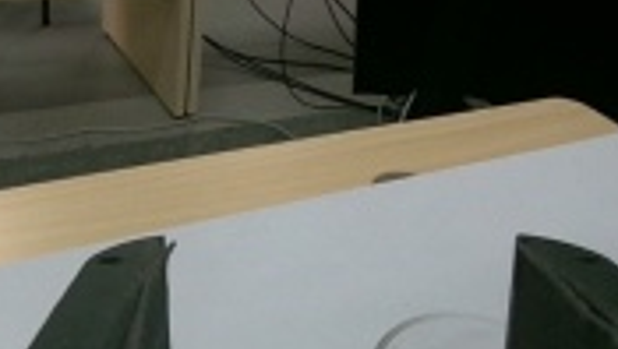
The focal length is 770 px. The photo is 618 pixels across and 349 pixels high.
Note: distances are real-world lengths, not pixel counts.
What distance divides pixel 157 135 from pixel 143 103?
0.536 feet

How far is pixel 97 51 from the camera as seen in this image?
2.170 meters

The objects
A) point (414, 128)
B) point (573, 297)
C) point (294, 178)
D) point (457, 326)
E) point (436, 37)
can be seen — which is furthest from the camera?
point (436, 37)

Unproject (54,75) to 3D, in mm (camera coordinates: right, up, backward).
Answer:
(-666, 256, -2006)

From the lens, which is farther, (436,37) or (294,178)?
(436,37)

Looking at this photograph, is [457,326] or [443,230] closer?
[457,326]

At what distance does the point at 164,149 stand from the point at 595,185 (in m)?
1.349

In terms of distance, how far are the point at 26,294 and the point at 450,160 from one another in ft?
1.090

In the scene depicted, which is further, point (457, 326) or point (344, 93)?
point (344, 93)

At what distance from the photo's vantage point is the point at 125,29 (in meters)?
2.116

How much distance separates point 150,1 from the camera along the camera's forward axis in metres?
1.920

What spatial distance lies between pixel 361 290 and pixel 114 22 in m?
1.931

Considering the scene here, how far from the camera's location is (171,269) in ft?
1.316

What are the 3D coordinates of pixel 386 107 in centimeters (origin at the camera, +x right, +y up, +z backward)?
(20.7, 17.6, -209.5)

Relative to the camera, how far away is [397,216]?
474 millimetres

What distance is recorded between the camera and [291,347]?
0.365 m

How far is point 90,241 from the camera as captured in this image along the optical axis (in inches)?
17.31

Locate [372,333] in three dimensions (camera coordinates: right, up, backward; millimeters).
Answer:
(32, -80, -382)

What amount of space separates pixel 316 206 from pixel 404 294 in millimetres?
88

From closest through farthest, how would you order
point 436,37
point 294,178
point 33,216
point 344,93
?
point 33,216
point 294,178
point 436,37
point 344,93

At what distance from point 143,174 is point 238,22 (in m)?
2.012

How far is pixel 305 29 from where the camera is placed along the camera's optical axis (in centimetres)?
246.9

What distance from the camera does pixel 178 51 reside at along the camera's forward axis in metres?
1.833
